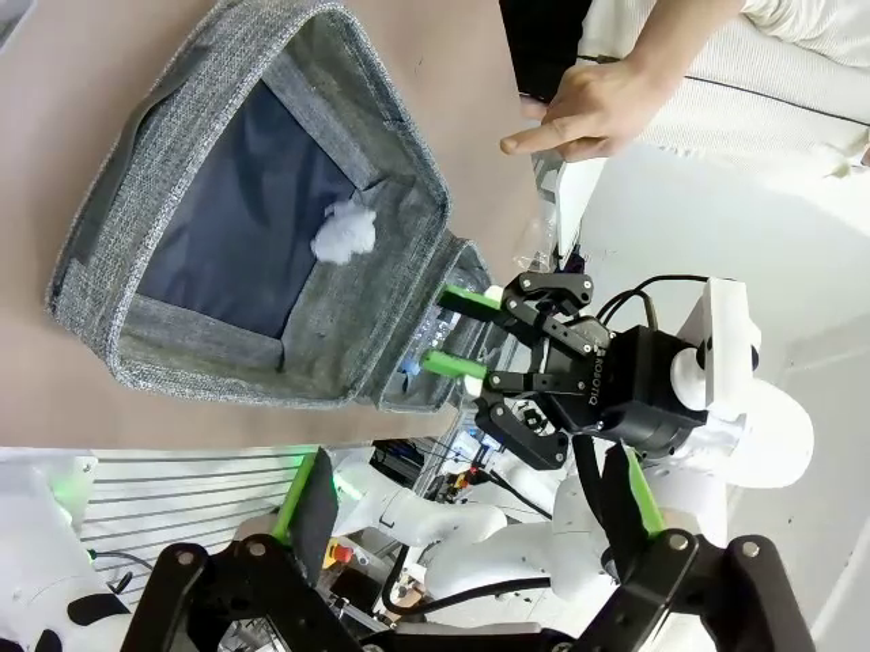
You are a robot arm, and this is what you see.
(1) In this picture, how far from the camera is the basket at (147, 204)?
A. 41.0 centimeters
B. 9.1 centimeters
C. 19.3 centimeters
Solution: C
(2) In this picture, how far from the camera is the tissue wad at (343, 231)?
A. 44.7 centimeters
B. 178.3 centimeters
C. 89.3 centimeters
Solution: A
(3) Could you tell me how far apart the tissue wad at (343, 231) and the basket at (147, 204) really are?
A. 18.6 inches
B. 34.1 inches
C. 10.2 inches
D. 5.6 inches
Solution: C
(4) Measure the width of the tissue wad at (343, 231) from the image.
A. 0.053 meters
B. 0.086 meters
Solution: A
